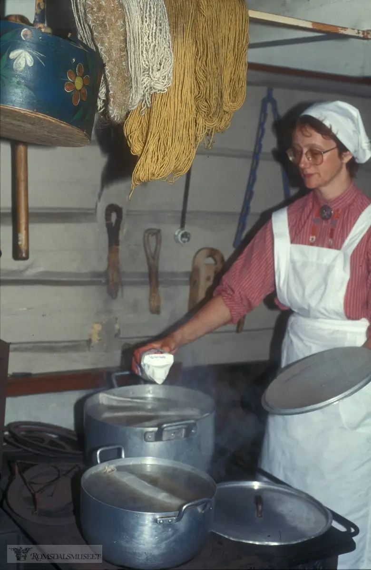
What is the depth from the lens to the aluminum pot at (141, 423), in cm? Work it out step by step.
Edge pixels: (83, 422), (214, 430)
Actual size parallel to the image plane ~ 35.1 cm
Size in pixels = sqrt((214 - 83)**2 + (430 - 422)**2) = 131 px
Focal length ~ 600 px
Depth = focal length * actual size / size in pixels = 600 * 35.1 / 131 = 160.8 cm
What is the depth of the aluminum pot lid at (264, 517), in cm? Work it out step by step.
Edge pixels: (214, 508), (332, 521)
Actual size parallel to the image plane ~ 29.5 cm
Size in pixels = sqrt((332 - 214)**2 + (521 - 508)**2) = 119 px
Depth = focal length * actual size / size in pixels = 600 * 29.5 / 119 = 148.7 cm
